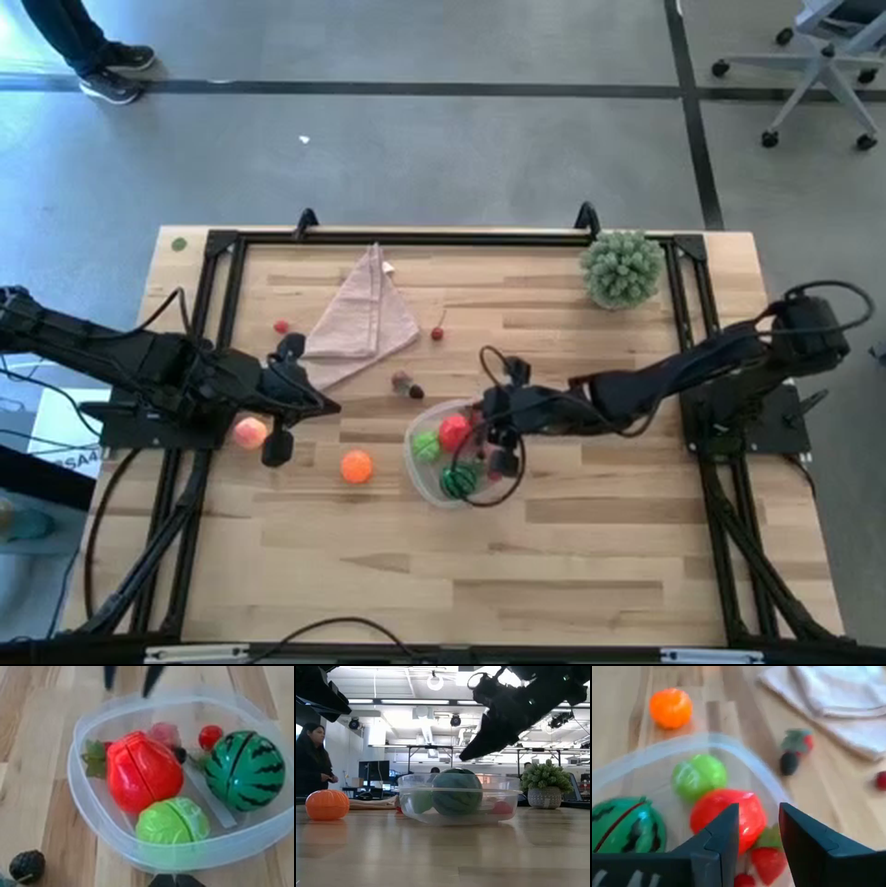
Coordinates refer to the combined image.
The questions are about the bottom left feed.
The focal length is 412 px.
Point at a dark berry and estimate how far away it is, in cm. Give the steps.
Pixel: (27, 864)
Opposite edges: (9, 866), (45, 866)
Span in pixels = 45 - 9 = 36 px
Real span ≈ 2.5 cm
Depth = focal length * real span / span in pixels = 412 * 2.5 / 36 = 28.6 cm
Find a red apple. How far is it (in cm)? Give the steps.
Pixel: (143, 773)
Opposite edges: (124, 736), (156, 801)
Span in pixels = sqrt((156 - 124)^2 + (801 - 736)^2) = 72 px
Real span ≈ 5.7 cm
Depth = focal length * real span / span in pixels = 412 * 5.7 / 72 = 32.6 cm
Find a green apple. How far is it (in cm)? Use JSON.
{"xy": [173, 820], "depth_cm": 28.4}
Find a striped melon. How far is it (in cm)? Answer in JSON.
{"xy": [247, 769], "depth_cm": 29.6}
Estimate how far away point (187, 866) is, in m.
0.278
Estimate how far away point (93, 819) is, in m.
0.327
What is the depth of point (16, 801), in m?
0.351
